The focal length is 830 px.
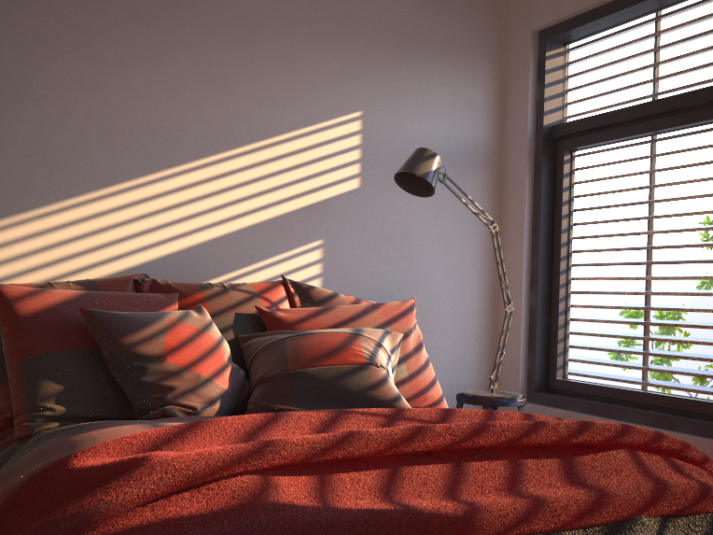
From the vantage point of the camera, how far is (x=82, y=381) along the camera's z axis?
2.76 metres

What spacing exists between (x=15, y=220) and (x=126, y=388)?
3.51 feet

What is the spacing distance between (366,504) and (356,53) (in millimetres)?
2877

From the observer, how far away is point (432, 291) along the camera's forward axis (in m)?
4.33

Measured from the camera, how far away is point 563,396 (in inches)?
164

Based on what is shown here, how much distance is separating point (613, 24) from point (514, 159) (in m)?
0.80

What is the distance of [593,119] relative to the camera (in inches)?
163

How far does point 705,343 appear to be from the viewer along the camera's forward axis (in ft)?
11.7

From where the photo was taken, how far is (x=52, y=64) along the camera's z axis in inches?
136

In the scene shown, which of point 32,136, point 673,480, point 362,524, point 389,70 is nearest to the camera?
point 362,524

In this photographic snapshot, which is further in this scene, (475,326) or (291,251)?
(475,326)

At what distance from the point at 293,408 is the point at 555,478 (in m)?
1.04

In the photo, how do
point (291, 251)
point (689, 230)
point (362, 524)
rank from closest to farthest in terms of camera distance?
point (362, 524), point (689, 230), point (291, 251)

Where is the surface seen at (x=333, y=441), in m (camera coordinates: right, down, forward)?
(-0.05, 0.39, 1.82)

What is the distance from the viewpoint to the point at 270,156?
3.92 metres

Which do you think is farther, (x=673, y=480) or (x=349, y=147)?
(x=349, y=147)

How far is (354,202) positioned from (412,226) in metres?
0.35

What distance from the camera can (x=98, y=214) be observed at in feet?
11.6

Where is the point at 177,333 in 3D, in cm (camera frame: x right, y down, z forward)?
(-64, 24, 294)

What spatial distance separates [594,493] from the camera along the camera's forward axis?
1.93 meters

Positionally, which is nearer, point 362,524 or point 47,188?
point 362,524

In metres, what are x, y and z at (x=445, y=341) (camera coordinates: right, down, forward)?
(0.47, 0.39, 4.36)

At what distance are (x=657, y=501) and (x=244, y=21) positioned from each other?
283 cm
